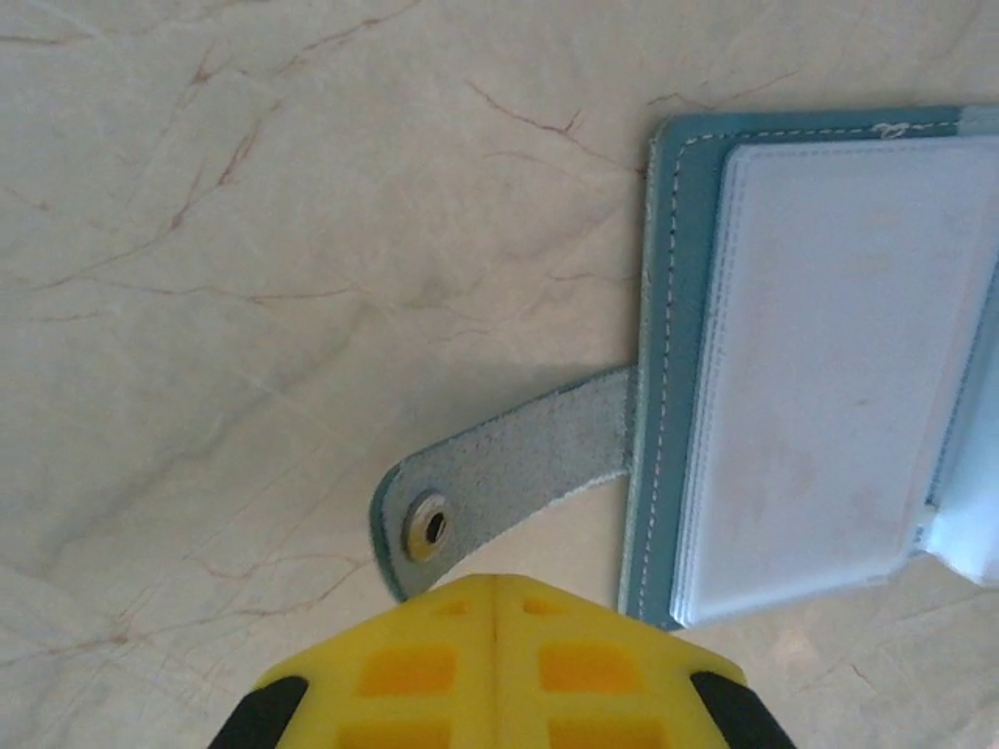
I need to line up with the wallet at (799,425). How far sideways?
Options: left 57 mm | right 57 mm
right 57 mm
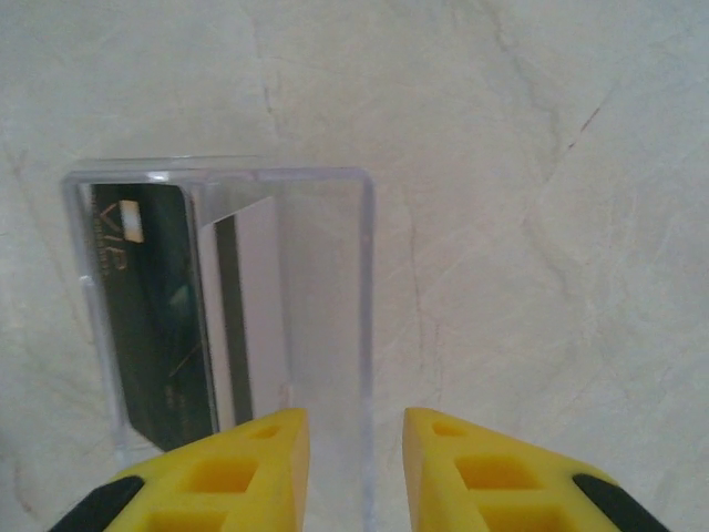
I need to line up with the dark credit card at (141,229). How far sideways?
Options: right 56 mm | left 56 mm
left 56 mm
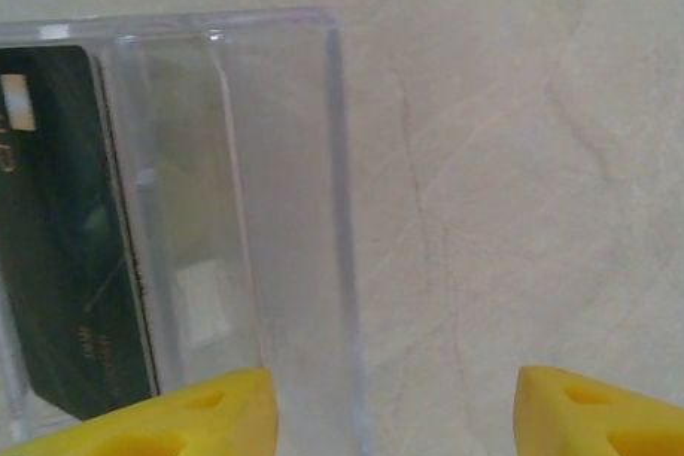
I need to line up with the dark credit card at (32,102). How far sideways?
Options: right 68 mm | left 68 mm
left 68 mm
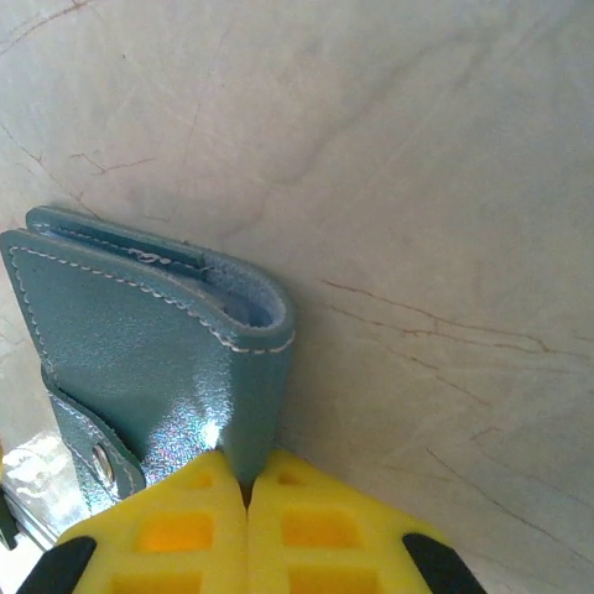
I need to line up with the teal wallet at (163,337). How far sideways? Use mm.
left 14 mm
